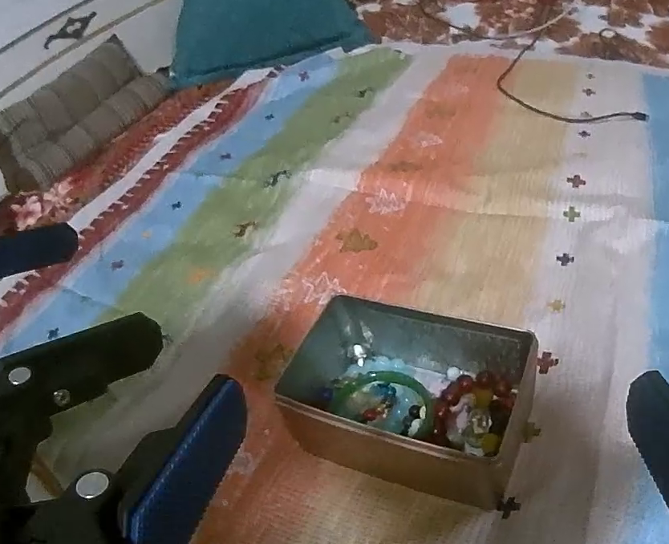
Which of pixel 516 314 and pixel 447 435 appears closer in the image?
pixel 447 435

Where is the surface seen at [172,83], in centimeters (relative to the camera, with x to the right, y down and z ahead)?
(-33.9, -36.1, 89.9)

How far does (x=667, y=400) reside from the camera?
0.085m

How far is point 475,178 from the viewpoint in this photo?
0.498 meters

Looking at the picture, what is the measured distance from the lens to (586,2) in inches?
31.15

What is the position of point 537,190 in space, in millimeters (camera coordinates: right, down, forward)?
(201, -82, 460)

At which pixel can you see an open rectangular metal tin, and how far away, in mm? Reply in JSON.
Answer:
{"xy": [399, 467], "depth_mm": 267}

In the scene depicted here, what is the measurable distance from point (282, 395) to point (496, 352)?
136mm

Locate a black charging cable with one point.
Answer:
(566,119)

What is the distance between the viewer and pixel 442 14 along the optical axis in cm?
89.4

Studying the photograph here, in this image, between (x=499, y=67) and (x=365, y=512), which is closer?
(x=365, y=512)

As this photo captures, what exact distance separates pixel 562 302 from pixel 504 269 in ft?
0.200

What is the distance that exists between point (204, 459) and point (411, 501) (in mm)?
219

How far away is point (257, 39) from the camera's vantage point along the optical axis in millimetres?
890

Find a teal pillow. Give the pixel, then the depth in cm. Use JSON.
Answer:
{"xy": [262, 6], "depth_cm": 92.1}

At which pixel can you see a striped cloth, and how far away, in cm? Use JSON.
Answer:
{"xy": [607, 222], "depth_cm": 40.2}

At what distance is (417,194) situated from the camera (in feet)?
1.644

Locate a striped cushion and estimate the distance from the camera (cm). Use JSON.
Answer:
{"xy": [70, 118], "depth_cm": 79.9}

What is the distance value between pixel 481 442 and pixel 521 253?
18.6cm

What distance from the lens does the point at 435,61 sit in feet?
2.431

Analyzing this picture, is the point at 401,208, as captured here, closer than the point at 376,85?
Yes

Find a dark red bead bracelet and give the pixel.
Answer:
(475,395)

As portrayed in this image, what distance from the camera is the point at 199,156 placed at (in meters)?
0.678
